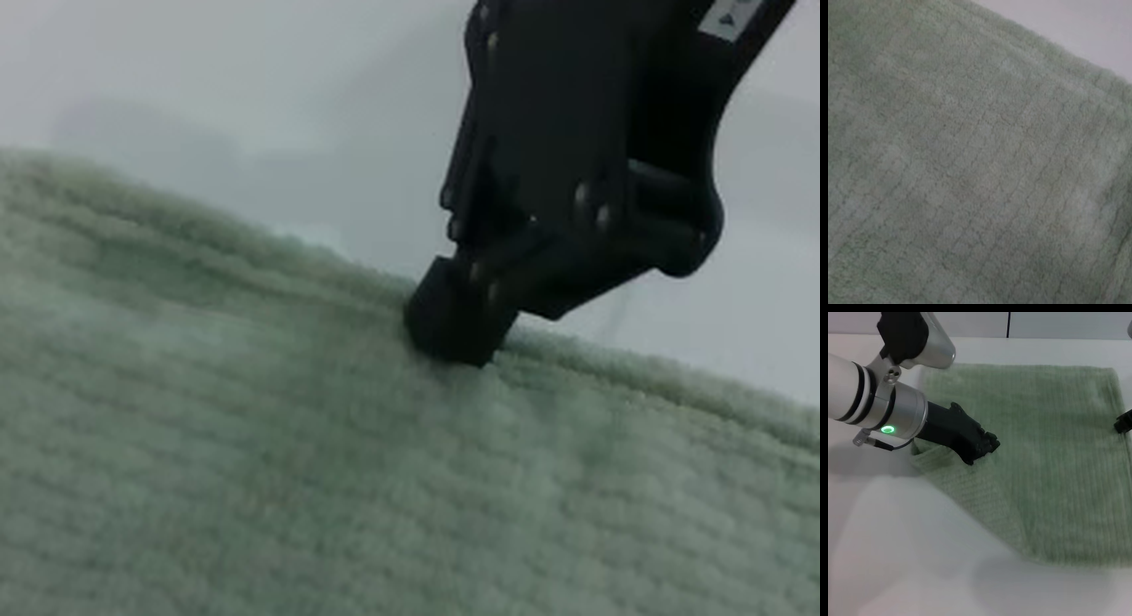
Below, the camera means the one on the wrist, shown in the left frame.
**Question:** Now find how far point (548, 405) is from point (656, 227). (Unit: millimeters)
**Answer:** 82 mm

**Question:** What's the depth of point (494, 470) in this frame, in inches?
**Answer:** 13.9 in

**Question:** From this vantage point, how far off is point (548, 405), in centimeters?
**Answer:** 37.0 cm

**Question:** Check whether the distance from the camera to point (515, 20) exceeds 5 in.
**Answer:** Yes

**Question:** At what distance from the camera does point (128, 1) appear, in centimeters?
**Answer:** 49.4 cm

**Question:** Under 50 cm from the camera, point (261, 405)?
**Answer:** Yes

